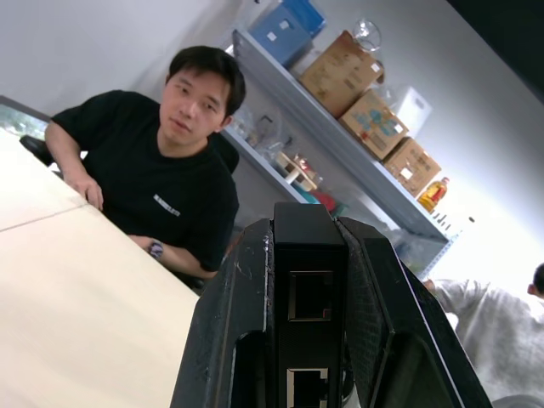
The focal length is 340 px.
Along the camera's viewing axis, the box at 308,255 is 8.1 centimetres out.
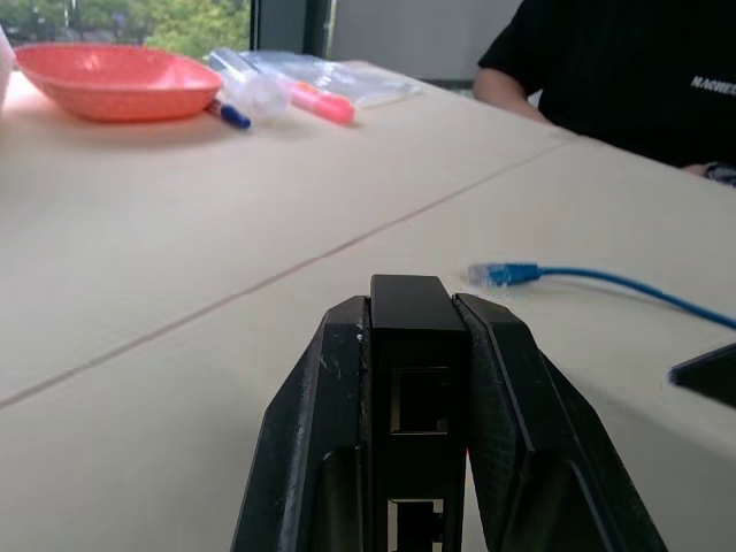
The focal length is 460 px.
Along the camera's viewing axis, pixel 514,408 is 6.1 centimetres out.
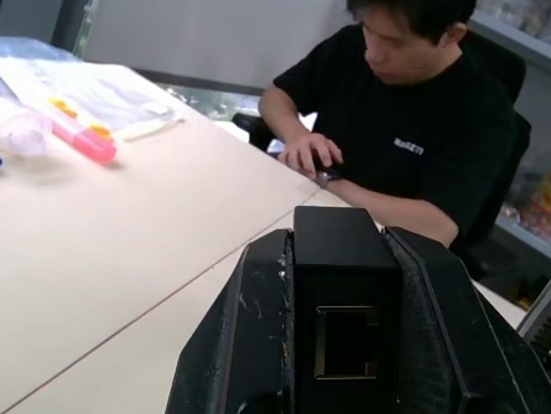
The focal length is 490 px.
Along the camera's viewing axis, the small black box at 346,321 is 7.9 centimetres out.
